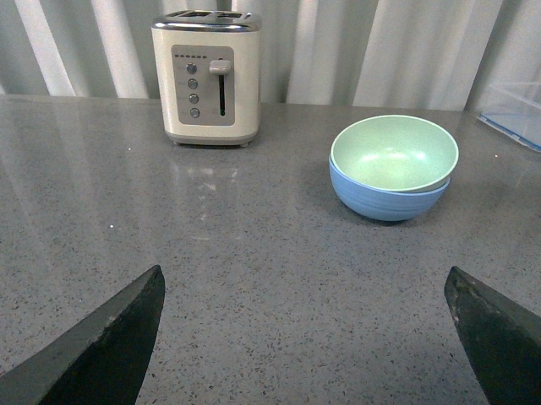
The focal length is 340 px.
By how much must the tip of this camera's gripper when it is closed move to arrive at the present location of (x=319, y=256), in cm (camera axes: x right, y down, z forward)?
(4.0, 2.7, 23.0)

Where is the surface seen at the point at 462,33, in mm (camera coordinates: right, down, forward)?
(397, -360, 689)

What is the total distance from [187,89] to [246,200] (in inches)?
7.47

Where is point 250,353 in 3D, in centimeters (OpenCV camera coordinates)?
(-1.4, 10.5, 24.0)

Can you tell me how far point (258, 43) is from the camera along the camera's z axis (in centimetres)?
46.6

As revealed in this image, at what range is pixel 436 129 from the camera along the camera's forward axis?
384 mm

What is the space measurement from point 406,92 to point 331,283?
63.1 cm

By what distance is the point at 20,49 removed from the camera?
0.72 meters

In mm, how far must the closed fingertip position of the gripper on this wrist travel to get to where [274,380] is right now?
155

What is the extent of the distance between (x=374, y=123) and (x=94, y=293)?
0.35 metres

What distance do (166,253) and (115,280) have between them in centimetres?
5.2

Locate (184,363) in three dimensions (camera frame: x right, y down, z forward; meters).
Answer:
(-0.059, 0.108, 0.232)

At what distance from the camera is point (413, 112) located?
2.518 feet

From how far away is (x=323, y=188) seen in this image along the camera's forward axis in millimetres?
447

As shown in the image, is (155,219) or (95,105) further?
(95,105)

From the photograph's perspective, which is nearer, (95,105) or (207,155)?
(207,155)

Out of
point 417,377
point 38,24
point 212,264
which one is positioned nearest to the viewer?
point 417,377

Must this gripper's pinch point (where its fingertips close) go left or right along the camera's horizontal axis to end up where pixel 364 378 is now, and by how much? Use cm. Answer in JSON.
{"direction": "right", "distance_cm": 5.5}

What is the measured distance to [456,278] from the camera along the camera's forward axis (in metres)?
0.10

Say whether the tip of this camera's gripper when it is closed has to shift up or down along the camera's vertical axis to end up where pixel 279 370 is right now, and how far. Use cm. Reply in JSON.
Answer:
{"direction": "down", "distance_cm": 9.1}

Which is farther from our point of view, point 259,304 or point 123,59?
point 123,59

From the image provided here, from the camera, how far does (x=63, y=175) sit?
0.46 metres

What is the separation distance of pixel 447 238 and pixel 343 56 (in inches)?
20.41

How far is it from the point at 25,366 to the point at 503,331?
101mm

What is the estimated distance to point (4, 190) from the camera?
16.61 inches

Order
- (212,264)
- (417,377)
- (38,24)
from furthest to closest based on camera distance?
(38,24), (212,264), (417,377)

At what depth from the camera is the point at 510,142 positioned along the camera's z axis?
625 mm
